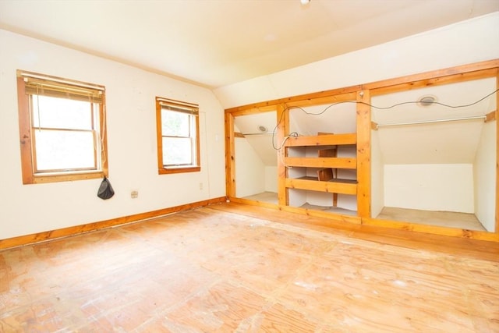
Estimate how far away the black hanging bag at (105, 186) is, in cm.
296.5
